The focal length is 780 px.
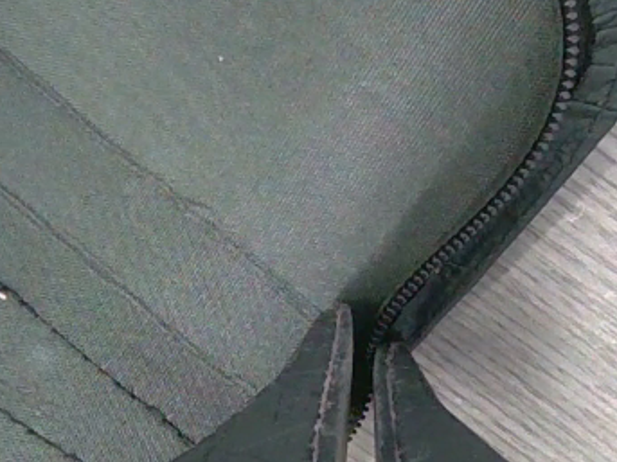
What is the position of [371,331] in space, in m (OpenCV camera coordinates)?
(0.012, 0.019, 0.145)

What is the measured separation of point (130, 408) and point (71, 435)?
0.050 feet

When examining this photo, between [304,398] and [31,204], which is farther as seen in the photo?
[31,204]

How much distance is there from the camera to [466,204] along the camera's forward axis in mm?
139

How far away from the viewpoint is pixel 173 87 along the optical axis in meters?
0.151

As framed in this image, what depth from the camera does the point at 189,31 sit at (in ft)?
0.487

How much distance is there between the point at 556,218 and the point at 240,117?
0.062m

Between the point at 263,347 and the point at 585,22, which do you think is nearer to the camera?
the point at 585,22

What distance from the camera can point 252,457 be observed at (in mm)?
86

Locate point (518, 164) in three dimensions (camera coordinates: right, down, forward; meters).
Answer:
(0.037, -0.012, 0.134)

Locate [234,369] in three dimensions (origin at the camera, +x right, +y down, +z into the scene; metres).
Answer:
(-0.014, 0.027, 0.154)

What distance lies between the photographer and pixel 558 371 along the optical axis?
144 millimetres

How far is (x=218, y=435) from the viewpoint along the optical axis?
9.4 cm

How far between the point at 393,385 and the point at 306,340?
31 mm

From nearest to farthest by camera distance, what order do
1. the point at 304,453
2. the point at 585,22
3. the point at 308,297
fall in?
the point at 304,453 < the point at 585,22 < the point at 308,297

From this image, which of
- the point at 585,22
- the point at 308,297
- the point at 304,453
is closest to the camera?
the point at 304,453

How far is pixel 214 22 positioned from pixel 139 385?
73mm

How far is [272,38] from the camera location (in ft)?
0.475

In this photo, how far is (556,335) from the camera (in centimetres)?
14.3

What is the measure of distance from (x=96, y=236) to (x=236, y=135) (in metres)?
0.035

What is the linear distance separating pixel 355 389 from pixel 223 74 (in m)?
0.063

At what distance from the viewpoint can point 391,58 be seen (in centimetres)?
14.0

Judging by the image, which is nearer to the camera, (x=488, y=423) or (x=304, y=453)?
(x=304, y=453)
